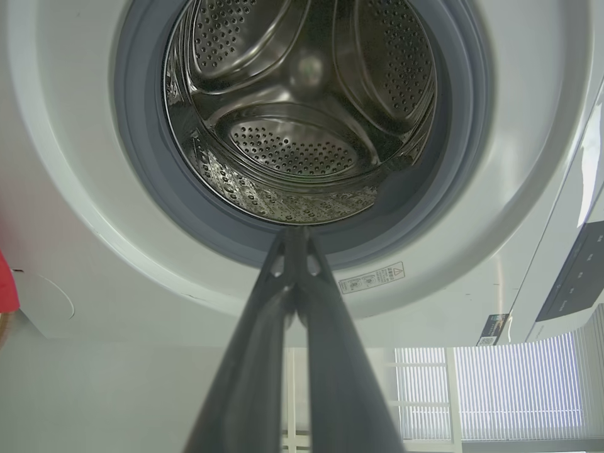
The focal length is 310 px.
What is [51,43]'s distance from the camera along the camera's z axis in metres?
0.262

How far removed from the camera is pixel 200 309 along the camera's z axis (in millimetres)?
422

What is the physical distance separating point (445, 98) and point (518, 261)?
0.669ft

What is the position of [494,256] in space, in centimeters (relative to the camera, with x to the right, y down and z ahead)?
(20.9, 3.3, 33.8)

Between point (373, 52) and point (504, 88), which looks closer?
point (504, 88)

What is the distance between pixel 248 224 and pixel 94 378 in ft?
1.752

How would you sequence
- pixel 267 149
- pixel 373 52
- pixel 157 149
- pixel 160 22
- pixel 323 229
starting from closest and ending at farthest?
pixel 160 22 < pixel 157 149 < pixel 323 229 < pixel 373 52 < pixel 267 149

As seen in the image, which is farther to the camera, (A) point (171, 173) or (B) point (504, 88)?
(A) point (171, 173)

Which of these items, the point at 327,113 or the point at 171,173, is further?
the point at 327,113

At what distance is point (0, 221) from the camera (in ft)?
1.188

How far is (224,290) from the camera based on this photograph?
0.425 meters

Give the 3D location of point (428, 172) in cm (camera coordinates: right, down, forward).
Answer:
(13.0, -5.5, 31.9)

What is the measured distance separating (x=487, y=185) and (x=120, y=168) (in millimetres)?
384

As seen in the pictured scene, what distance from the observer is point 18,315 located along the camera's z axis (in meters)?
0.488

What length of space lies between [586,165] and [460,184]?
110 mm

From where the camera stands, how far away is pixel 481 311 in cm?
38.9

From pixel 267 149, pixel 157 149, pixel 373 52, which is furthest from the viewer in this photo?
pixel 267 149

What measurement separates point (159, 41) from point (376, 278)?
0.343m

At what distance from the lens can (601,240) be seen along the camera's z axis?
1.087ft

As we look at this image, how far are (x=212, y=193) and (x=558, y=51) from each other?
0.386 meters

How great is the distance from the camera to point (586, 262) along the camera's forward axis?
13.73 inches

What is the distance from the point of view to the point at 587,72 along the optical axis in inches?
9.22

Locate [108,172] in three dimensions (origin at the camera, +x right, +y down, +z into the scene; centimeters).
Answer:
(-21.2, -6.0, 33.6)
